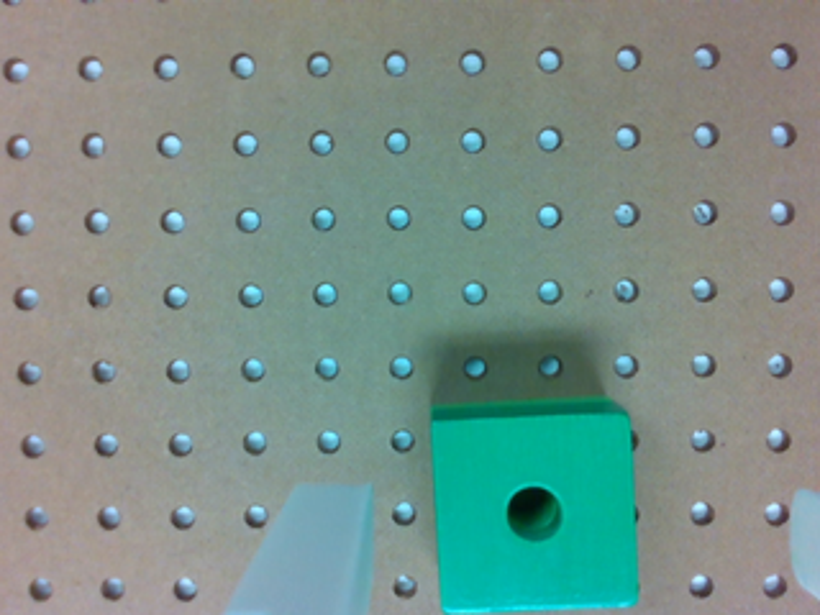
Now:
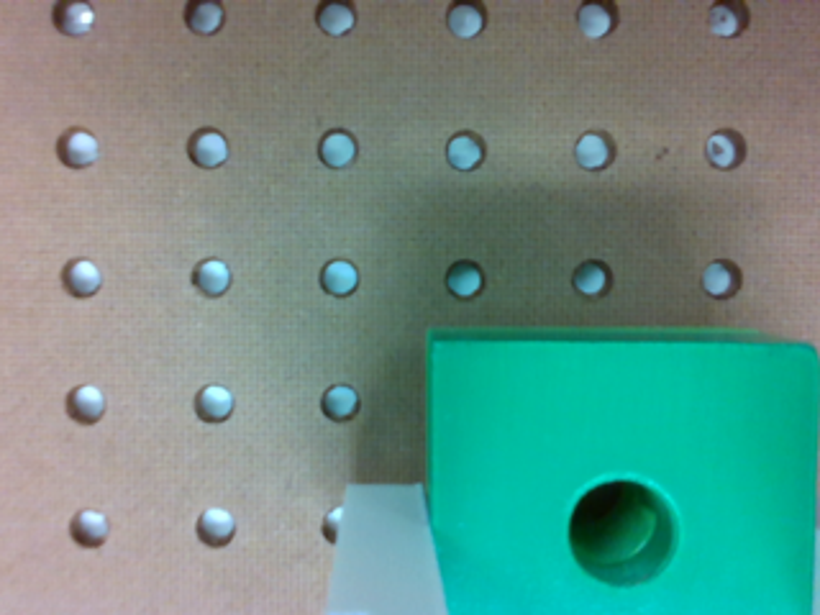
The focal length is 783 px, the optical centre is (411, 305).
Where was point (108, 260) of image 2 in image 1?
[268, 359]
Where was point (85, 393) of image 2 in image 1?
[255, 436]
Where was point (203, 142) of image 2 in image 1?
[322, 289]
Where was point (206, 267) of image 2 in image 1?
[323, 362]
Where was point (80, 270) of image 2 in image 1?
[252, 365]
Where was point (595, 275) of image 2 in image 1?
[553, 363]
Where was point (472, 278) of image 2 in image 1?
[480, 365]
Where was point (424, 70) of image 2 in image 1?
[449, 248]
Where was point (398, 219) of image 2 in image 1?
[435, 333]
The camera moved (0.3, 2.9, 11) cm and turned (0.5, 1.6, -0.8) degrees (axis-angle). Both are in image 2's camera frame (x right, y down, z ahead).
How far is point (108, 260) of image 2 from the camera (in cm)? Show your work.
Match in image 1: (268, 359)
Lens distortion: small
Without the rotation = (268, 359) rotated by (-0.5, -1.6, 0.8) degrees = (244, 364)
Disparity in x = 244 - 108 = 136 px
Pixels from centre = 244 - 411 = -167 px
Depth = (focal length * move right - pixels from centre * move ahead) / disparity = (783 * 0.3 - (-167) * 11) / 136 = (234.9 - (-1837)) / 136 = 2071.9 / 136 = 15.2 cm
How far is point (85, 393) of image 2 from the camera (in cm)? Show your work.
Match in image 1: (255, 436)
Lens distortion: small
Without the rotation = (255, 436) rotated by (-0.5, -1.6, 0.8) degrees = (230, 441)
Disparity in x = 230 - 85 = 145 px
Pixels from centre = 230 - 411 = -181 px
Depth = (focal length * move right - pixels from centre * move ahead) / disparity = (783 * 0.3 - (-181) * 11) / 145 = (234.9 - (-1991)) / 145 = 2225.9 / 145 = 15.4 cm
